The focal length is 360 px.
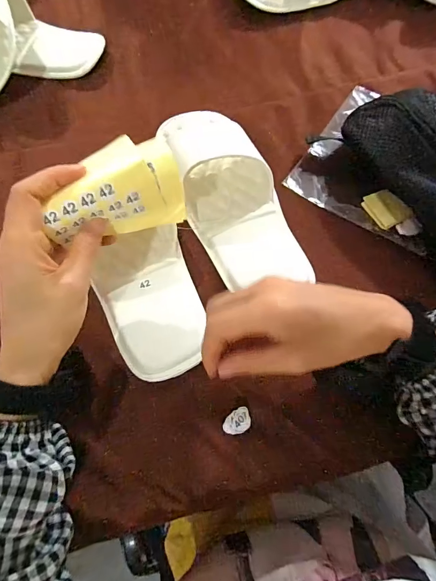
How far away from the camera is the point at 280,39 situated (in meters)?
0.479

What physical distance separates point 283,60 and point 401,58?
6.13 inches

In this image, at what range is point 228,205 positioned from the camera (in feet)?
1.244

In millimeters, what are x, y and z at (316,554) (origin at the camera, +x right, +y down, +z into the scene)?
(94, 253, 341)

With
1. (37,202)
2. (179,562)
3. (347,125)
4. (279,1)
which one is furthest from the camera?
(279,1)

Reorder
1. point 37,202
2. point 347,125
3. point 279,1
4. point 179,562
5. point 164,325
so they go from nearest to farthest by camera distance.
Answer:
1. point 37,202
2. point 164,325
3. point 347,125
4. point 179,562
5. point 279,1

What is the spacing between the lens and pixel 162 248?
363mm

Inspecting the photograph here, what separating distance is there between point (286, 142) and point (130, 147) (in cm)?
22.6

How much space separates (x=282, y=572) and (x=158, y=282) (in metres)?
0.298

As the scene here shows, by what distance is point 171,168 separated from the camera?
0.267 metres

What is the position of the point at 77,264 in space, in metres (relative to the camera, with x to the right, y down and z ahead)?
(-0.098, -0.018, 0.248)

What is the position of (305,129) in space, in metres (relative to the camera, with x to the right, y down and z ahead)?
(0.105, -0.194, 0.429)

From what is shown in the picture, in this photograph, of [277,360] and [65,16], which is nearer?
[277,360]

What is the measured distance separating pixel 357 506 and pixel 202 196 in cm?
36.0

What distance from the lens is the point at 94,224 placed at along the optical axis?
0.264 meters

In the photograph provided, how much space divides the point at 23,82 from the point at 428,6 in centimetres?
55.6

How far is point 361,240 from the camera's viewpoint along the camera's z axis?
0.377 m

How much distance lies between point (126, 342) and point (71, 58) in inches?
14.78

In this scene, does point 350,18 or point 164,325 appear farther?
point 350,18

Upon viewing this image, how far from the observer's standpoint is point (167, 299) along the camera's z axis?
0.345 meters

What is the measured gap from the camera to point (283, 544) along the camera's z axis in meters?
0.352

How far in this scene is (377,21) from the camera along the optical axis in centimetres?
49.4

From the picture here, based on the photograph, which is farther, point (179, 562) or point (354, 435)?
point (179, 562)
